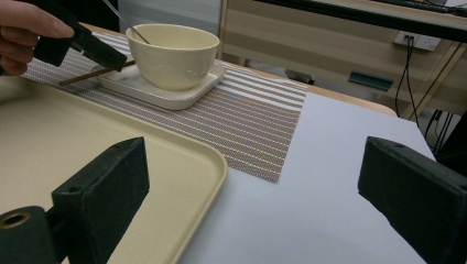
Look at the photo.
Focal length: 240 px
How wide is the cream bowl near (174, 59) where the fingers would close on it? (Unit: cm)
9.9 cm

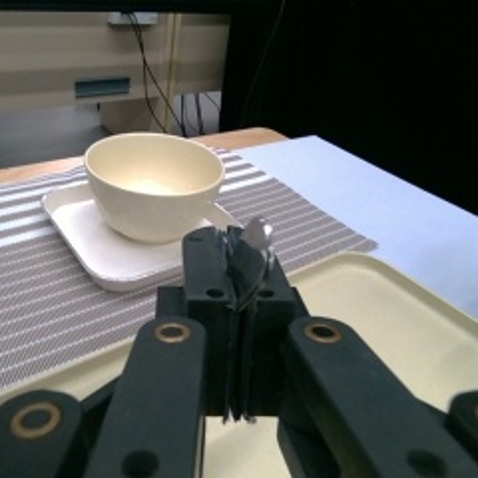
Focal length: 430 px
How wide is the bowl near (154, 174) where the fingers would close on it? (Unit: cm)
10.3 cm

